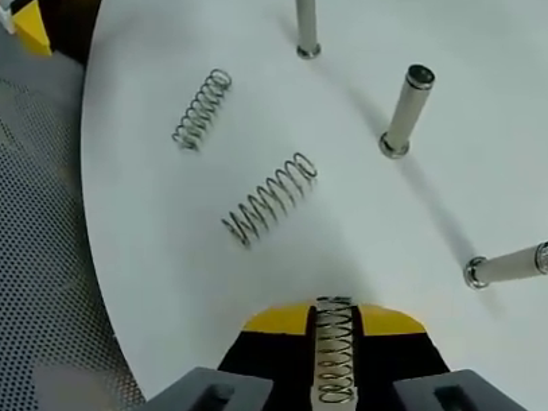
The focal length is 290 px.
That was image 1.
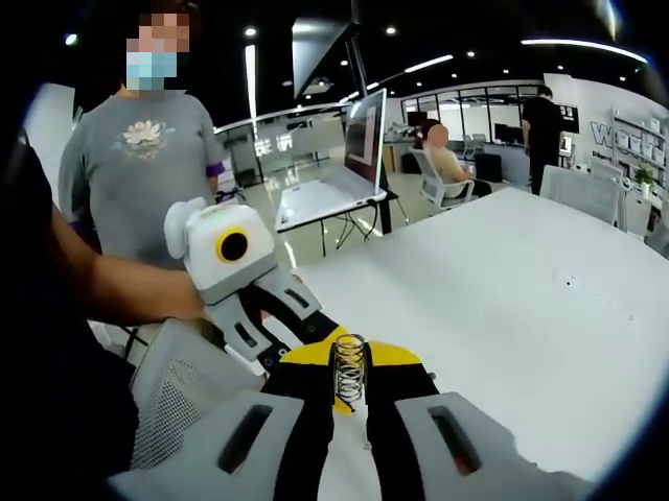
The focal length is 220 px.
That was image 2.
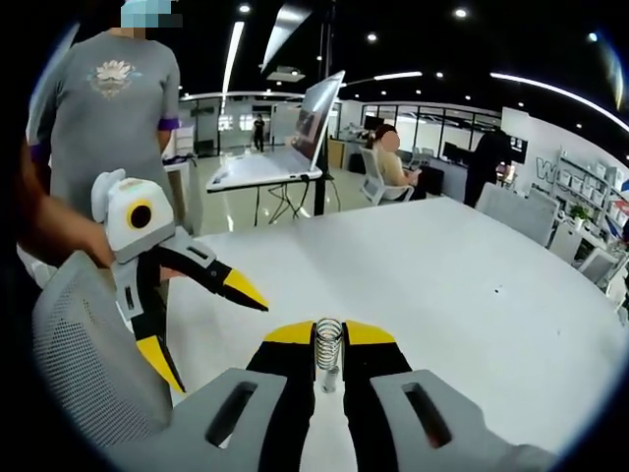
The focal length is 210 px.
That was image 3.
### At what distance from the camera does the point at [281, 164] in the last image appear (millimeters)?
Estimated at 520 mm.

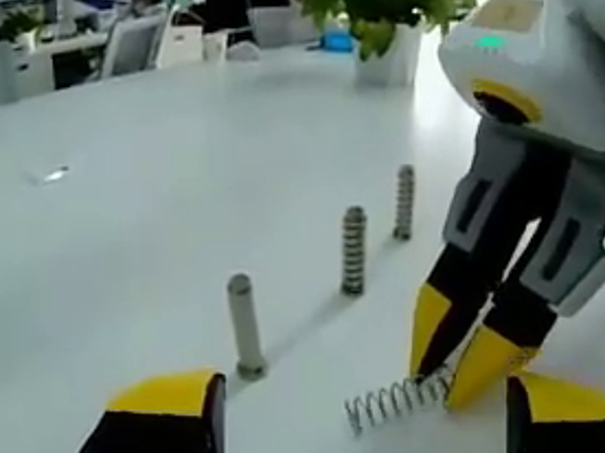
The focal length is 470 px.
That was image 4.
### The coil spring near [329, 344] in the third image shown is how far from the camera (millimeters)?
I'd say 110 mm.

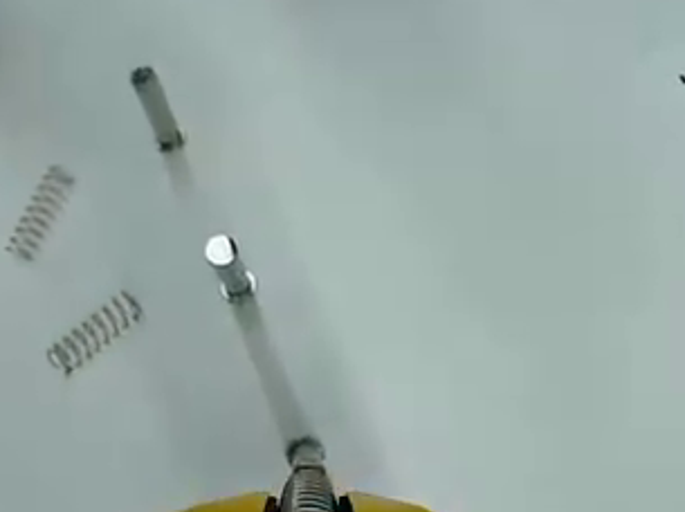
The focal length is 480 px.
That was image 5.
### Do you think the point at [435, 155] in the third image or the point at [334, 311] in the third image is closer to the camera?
It's the point at [334, 311] in the third image.

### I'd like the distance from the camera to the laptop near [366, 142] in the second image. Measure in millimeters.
About 524 mm from the camera.

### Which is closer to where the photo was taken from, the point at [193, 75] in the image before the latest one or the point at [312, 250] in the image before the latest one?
The point at [312, 250] in the image before the latest one is in front.

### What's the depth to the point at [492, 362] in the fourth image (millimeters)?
Depth: 177 mm.

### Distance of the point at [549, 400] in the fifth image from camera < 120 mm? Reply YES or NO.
NO

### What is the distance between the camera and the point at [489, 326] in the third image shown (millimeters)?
That's 252 mm.

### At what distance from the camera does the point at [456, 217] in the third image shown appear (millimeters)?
The depth is 726 mm.

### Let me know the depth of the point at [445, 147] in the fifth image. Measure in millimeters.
That's 254 mm.

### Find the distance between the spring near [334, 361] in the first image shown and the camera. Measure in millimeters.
The depth is 110 mm.

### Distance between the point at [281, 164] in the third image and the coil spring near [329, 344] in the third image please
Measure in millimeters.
Best guess: 490 mm.

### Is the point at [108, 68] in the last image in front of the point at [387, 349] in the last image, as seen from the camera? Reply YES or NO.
NO

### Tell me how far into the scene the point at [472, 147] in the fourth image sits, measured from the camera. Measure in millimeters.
542 mm, roughly.

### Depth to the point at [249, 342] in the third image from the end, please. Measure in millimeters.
Estimated at 238 mm.

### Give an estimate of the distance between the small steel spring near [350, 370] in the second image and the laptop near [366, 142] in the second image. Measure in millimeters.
About 536 mm.

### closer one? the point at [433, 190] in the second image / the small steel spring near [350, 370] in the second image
Pretty sure it's the small steel spring near [350, 370] in the second image.

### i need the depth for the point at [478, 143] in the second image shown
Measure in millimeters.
It's about 4152 mm away.

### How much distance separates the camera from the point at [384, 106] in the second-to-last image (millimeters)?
The camera is 747 mm from the point at [384, 106] in the second-to-last image.

